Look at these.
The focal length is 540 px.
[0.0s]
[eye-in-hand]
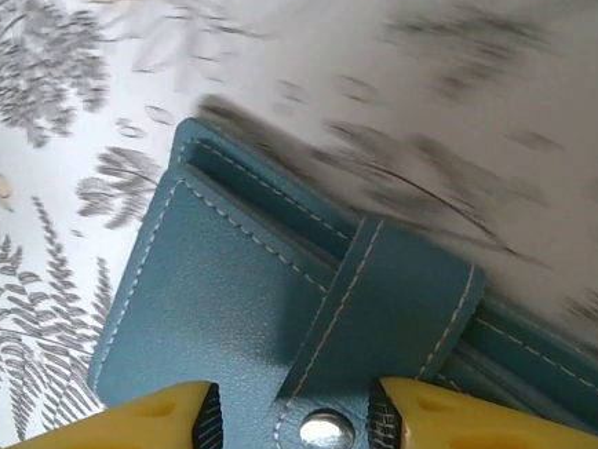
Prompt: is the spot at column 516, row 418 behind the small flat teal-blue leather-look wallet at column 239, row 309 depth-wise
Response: Nope.

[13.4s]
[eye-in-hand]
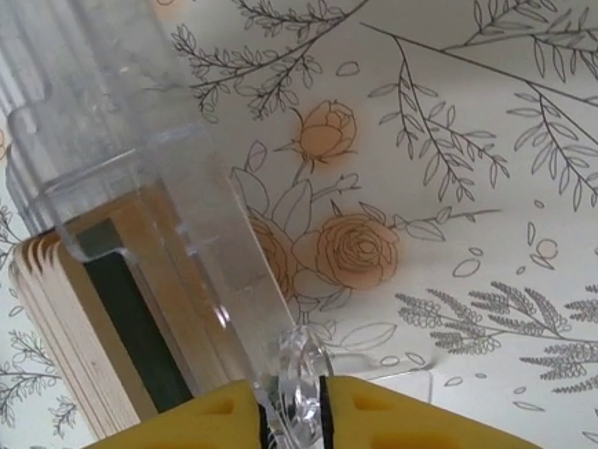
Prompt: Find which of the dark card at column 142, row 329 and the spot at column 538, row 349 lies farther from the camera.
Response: Looks like the spot at column 538, row 349.

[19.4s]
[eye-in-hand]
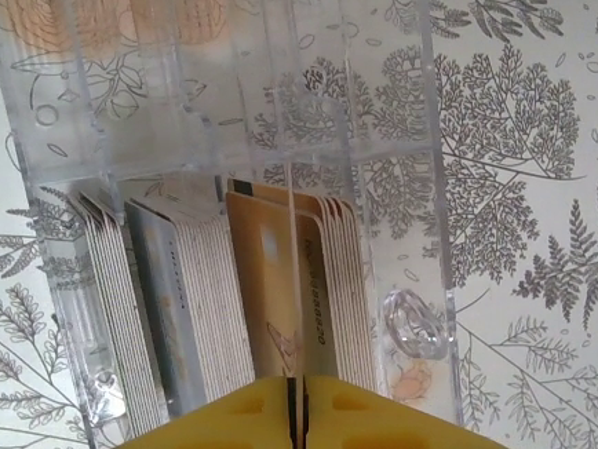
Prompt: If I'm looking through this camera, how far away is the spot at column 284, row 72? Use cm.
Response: Its depth is about 20.3 centimeters.

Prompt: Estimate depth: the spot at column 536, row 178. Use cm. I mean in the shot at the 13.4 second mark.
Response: I'd say 15.3 centimeters.

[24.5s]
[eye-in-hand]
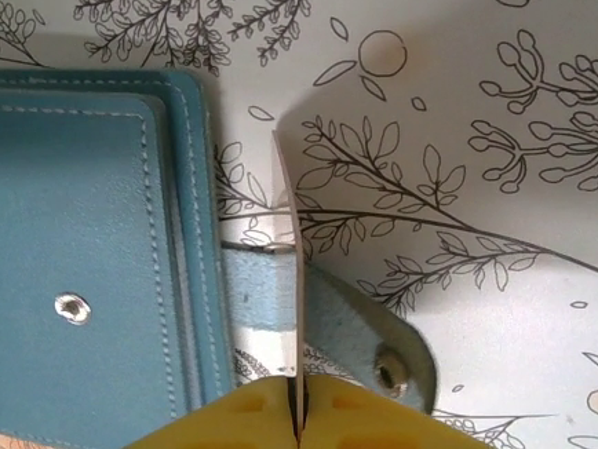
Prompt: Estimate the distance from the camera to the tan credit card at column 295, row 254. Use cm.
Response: Approximately 11.8 centimeters.

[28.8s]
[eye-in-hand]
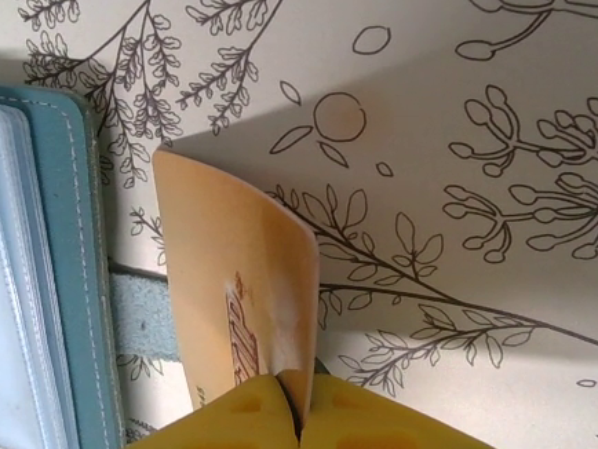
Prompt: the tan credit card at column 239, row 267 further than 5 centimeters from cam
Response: Yep.

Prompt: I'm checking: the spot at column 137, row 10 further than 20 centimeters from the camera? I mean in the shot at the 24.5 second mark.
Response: Nope.

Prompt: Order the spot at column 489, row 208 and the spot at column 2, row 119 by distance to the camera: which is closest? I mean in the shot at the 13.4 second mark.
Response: The spot at column 489, row 208 is in front.

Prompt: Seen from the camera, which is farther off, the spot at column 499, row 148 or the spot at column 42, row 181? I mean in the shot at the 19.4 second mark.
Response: The spot at column 499, row 148, it's more distant.

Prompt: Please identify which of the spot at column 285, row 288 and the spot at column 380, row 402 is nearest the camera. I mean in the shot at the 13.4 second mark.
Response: Going with the spot at column 380, row 402.

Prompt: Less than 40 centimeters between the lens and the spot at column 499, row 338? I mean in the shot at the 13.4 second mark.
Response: Yep.

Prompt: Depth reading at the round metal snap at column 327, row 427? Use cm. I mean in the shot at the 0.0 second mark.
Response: 9.6 centimeters or so.

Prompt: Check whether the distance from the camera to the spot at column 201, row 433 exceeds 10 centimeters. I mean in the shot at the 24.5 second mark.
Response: Nope.

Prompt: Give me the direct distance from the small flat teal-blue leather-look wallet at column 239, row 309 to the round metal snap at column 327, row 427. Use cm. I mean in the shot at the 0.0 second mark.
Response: roughly 2.6 centimeters

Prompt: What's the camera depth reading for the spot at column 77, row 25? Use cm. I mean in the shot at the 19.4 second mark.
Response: 17.8 centimeters.

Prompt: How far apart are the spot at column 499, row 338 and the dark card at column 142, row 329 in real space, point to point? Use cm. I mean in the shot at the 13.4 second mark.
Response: 11.5 centimeters or so.

